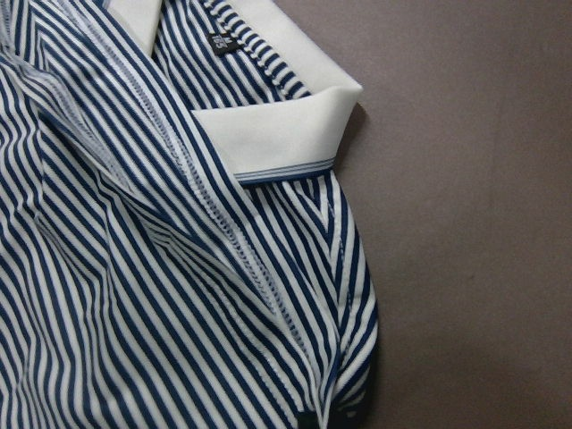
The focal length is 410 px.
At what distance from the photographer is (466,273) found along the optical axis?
17.2 centimetres

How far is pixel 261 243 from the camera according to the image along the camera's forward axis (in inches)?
7.50

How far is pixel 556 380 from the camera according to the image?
156 millimetres

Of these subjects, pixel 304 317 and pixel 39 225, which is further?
pixel 39 225

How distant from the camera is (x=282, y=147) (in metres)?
0.195

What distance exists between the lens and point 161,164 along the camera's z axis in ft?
0.685

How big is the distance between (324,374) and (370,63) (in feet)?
0.484

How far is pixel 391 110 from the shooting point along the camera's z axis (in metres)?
0.198

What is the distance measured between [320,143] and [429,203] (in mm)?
56

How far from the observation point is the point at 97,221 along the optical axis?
0.688 feet

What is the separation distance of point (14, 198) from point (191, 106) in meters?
0.111

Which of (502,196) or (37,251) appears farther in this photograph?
(37,251)

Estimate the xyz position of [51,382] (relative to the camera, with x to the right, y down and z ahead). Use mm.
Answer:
(-107, 77, 187)

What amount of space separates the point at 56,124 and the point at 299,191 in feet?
0.444

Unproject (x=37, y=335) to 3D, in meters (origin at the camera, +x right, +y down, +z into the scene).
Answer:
(-0.125, 0.061, 0.206)

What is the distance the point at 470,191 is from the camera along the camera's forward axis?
7.09 inches

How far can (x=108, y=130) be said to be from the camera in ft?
0.727

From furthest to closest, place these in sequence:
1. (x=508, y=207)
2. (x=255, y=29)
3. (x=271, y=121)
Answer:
(x=255, y=29) → (x=271, y=121) → (x=508, y=207)

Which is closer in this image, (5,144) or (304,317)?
(304,317)

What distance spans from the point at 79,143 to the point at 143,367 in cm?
11.8

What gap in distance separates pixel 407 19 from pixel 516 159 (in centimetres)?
8.8

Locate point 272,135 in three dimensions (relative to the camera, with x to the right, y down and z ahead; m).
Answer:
(-0.007, -0.037, 0.198)

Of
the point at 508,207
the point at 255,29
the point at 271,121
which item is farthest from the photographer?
the point at 255,29
